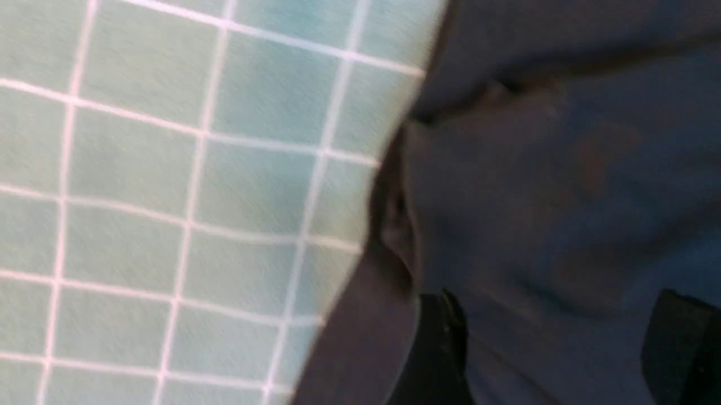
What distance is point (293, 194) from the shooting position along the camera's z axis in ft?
0.662

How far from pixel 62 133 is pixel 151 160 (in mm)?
31

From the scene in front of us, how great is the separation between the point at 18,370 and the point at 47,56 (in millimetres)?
134

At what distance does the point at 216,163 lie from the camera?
0.636 ft

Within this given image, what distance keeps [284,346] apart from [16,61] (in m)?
0.149

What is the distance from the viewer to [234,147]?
193 millimetres

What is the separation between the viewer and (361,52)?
185mm

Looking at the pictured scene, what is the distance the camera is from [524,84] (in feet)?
0.618

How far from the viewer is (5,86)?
17.7 centimetres

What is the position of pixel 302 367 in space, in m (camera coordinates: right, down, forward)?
(-0.027, 0.072, 0.231)

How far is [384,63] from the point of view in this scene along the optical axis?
0.613 ft

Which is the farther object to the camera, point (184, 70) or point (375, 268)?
point (375, 268)

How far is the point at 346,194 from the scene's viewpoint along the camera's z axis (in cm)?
20.4

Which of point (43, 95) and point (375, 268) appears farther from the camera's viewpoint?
point (375, 268)

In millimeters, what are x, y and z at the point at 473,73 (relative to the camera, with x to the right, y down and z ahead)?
(41, -49, 186)

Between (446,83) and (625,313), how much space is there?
0.125 metres

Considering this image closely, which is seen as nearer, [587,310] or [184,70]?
[184,70]

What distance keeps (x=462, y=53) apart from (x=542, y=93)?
33 millimetres

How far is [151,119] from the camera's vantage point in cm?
18.6

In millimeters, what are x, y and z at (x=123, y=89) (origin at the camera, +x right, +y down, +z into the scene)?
(-85, -43, 181)

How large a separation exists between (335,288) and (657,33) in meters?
0.156
